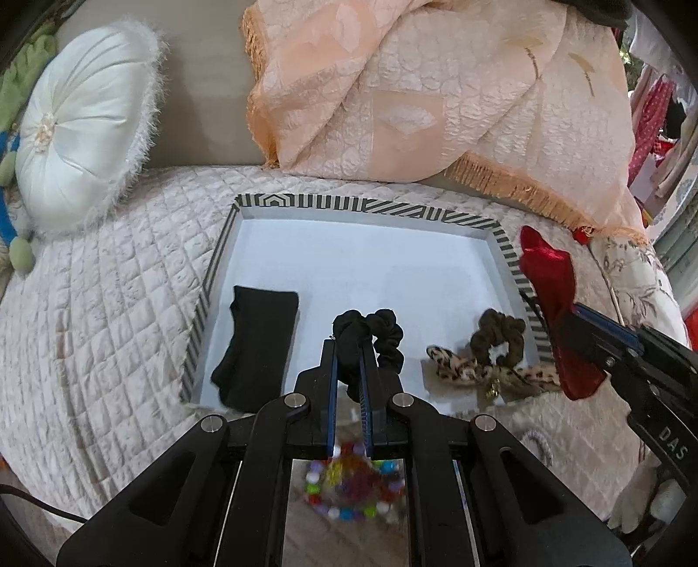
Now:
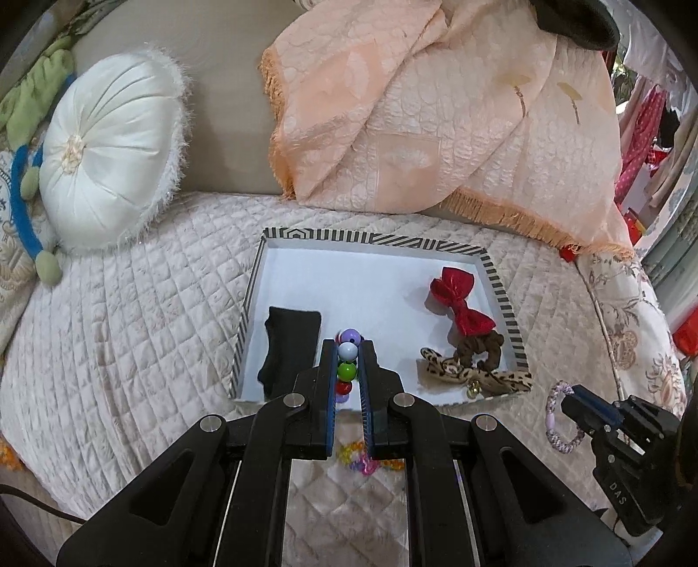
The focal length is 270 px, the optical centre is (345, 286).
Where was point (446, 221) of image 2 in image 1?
[452, 192]
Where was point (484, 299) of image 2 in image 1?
[499, 281]
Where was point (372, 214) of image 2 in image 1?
[366, 182]
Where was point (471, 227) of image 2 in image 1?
[479, 200]
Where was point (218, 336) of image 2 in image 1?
[179, 323]
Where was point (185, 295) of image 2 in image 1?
[148, 276]
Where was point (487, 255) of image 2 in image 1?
[501, 229]
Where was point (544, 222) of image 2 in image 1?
[558, 198]
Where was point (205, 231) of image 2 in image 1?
[176, 205]
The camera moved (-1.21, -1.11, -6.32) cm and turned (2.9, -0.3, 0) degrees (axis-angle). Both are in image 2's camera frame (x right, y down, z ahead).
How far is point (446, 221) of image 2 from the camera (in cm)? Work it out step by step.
Same point in image 1: (452, 192)
Lens distortion: too large to triangulate
Depth by eye ≈ 45.9 cm
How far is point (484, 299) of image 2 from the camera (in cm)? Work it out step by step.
Same point in image 1: (499, 281)
Lens distortion: too large to triangulate
Depth by eye ≈ 35.4 cm
